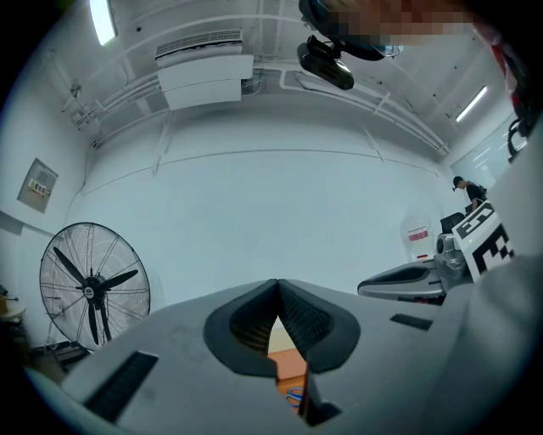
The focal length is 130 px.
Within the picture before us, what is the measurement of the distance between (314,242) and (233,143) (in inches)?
44.23

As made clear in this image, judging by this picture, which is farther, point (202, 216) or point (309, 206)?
point (309, 206)

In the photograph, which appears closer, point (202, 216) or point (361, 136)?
point (202, 216)

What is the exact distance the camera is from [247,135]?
1.150 metres

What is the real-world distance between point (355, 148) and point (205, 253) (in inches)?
75.03

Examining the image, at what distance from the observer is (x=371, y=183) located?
3.721 ft

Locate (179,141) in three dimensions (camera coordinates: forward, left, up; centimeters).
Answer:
(105.4, 98.4, 79.5)

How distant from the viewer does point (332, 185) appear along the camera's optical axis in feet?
3.415

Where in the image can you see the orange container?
(288, 372)

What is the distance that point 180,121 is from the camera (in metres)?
1.193

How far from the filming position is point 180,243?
0.731 metres

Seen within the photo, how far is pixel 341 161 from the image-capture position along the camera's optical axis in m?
1.177

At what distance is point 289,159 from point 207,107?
1.468 meters

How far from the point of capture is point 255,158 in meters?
1.045

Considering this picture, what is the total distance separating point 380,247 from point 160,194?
73.61 inches

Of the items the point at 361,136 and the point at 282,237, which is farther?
the point at 361,136

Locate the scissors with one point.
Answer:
(294, 397)

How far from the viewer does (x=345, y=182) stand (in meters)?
1.080

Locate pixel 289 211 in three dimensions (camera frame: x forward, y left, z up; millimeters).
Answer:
(906, -118, 42)
